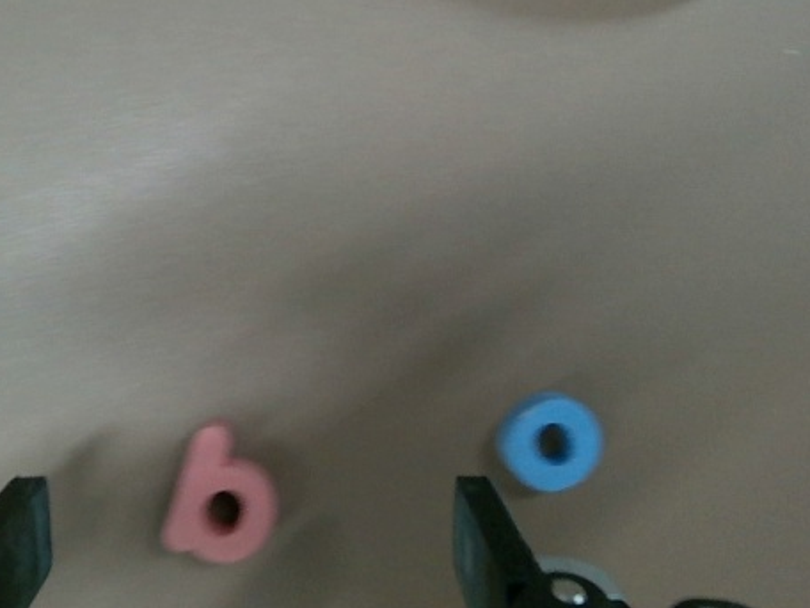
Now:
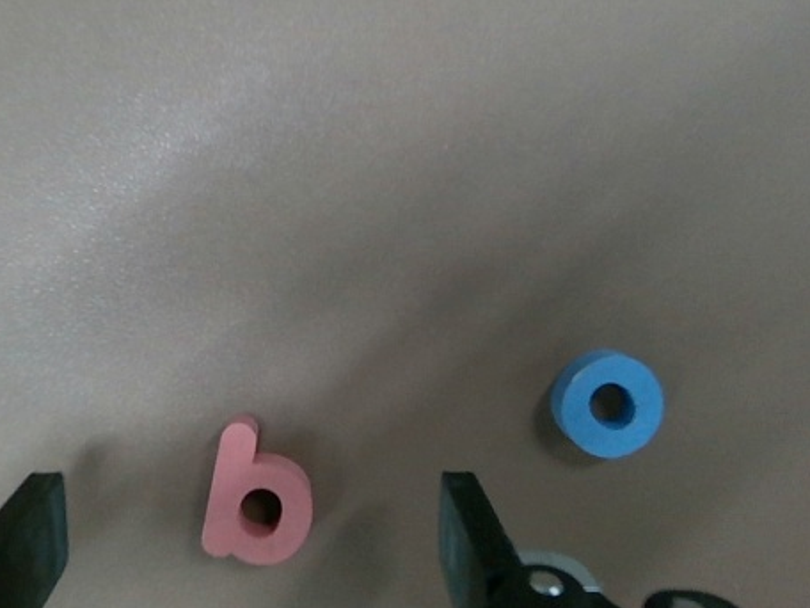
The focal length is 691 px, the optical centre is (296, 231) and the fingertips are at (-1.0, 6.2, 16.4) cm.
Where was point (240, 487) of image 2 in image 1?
[208, 487]
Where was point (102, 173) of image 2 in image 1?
[108, 177]
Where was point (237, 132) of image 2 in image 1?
[241, 154]
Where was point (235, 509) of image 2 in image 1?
[200, 507]
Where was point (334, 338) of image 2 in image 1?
[311, 356]
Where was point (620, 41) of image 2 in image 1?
[596, 116]
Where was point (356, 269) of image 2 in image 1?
[339, 294]
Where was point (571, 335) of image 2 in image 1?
[523, 376]
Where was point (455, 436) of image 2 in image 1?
[411, 460]
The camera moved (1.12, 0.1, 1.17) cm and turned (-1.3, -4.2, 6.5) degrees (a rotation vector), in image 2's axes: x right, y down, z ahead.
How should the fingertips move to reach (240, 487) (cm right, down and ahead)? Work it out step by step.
Match in image 1: (208, 487)
Lens distortion: small
Without the rotation = (208, 487) rotated by (1.3, 4.2, -6.5) degrees = (288, 473)
Shift in x = 288 - 240 = 48 px
Pixels from centre = 288 - 296 = -8 px
Depth = (focal length * move right - pixels from centre * move ahead) / shift = (691 * 1.12 - (-8) * 1.17) / 48 = (773.92 - (-9.36)) / 48 = 783.28 / 48 = 16.3 cm
Right of the camera = (x - centre x) * depth / focal length = (240 - 296) * 16.3 / 691 = -1.3 cm
Down from the camera = (y - centre y) * depth / focal length = (487 - 231) * 16.3 / 691 = 6.0 cm
From the fingertips = (right, down, depth) - fingertips = (-1.3, 6.0, 16.3) - (-1.0, 6.2, 16.4) = (-0.3, -0.2, -0.1) cm
Would the fingertips close on that exact spot? yes
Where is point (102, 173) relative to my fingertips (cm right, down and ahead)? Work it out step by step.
Match in image 1: (108, 177)
Lens distortion: small
Without the rotation = (108, 177) rotated by (1.3, 4.2, -6.5) degrees = (155, 181)
Shift in x = 155 - 102 = 53 px
Pixels from centre = 155 - 296 = -141 px
Depth = (focal length * move right - pixels from centre * move ahead) / shift = (691 * 1.12 - (-141) * 1.17) / 53 = (773.92 - (-164.97)) / 53 = 938.89 / 53 = 17.7 cm
Right of the camera = (x - centre x) * depth / focal length = (102 - 296) * 17.7 / 691 = -5.0 cm
Down from the camera = (y - centre y) * depth / focal length = (173 - 231) * 17.7 / 691 = -1.5 cm
From the fingertips = (right, down, depth) - fingertips = (-5.0, -1.5, 17.7) - (-1.0, 6.2, 16.4) = (-4.0, -7.7, 1.3) cm
Would the fingertips close on that exact spot? no
